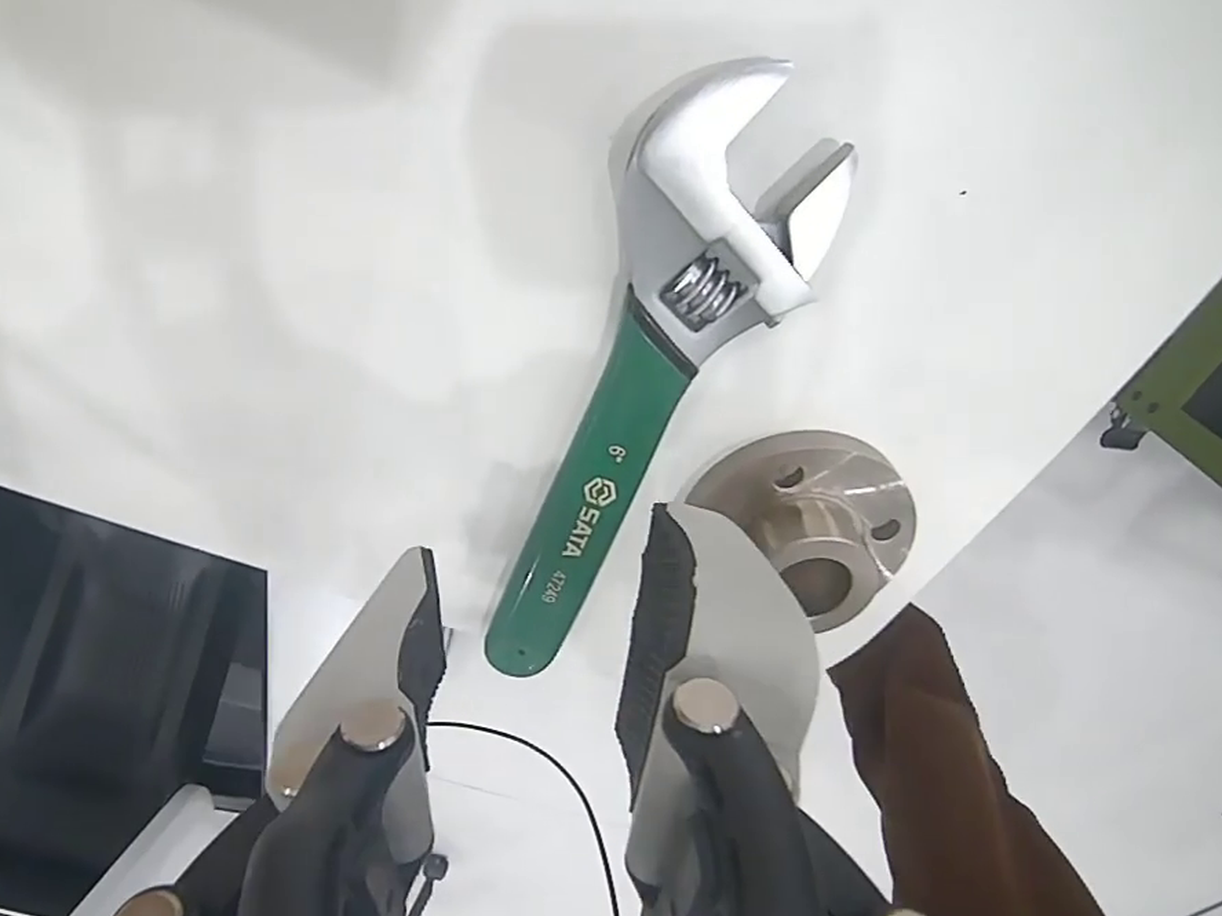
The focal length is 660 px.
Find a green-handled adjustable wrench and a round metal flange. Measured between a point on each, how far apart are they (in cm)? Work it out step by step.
Green-handled adjustable wrench: at (715, 269), depth ≈ 12.2 cm
Round metal flange: at (820, 500), depth ≈ 15.2 cm
Offset in the image plane ≈ 5.2 cm
Depth offset = 15.2 - 12.2 = 3.0 cm
Straight-line distance = √(offset in the image plane² + depth offset²) = √(5.2² + 3.0²) = 6.0 cm
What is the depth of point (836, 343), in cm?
13.6
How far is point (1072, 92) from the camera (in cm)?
10.3
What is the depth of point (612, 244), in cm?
12.8
